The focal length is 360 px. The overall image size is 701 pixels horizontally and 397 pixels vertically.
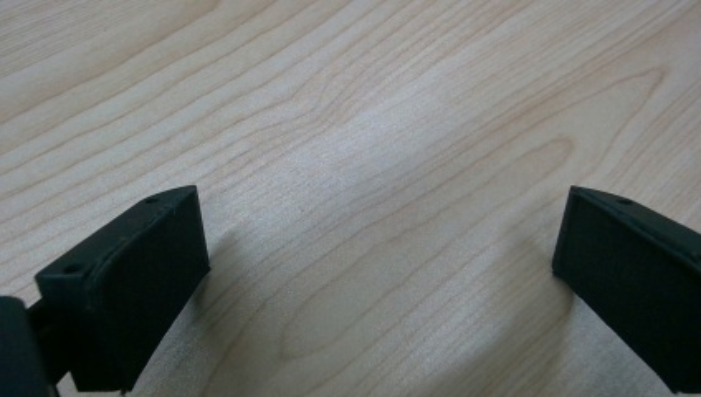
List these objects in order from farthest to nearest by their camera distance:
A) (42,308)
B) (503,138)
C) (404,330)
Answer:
(503,138)
(404,330)
(42,308)

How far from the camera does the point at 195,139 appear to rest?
11.3cm

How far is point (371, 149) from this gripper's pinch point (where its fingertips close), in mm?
18

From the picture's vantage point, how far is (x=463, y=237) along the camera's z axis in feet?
0.331

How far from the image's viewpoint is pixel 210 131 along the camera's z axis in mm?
114

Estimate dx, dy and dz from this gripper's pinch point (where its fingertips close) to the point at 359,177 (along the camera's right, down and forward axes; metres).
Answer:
(-0.007, -0.008, -0.004)

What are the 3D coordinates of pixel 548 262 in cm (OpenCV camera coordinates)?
(5.4, 1.7, 9.8)

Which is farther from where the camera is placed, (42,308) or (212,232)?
(212,232)

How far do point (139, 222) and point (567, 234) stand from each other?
0.091 meters

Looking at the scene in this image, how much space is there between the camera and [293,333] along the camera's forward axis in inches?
3.59

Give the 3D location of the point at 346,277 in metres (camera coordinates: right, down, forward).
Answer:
(-0.001, 0.021, 0.097)

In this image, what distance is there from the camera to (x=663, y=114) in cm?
11.7

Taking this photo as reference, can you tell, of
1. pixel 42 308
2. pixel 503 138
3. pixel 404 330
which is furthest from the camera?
pixel 503 138

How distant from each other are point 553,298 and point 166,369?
10.1cm

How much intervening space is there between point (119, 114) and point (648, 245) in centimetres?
14.3

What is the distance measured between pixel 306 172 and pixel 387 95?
3.9 centimetres

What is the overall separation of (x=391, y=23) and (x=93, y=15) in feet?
0.365

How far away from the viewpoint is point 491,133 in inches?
4.49

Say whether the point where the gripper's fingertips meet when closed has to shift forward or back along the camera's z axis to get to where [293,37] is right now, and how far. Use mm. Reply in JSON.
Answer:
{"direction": "forward", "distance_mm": 18}

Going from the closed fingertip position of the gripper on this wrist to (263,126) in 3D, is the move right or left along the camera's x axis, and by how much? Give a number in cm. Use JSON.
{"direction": "left", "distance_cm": 3.8}

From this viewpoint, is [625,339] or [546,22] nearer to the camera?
[625,339]

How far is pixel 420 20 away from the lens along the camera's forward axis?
0.133 m

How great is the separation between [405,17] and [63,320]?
13.4 cm

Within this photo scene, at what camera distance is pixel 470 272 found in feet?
0.318

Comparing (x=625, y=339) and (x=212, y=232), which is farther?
(x=212, y=232)

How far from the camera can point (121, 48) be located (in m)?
0.127

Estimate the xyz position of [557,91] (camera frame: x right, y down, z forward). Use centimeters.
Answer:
(7.0, -3.6, 12.0)
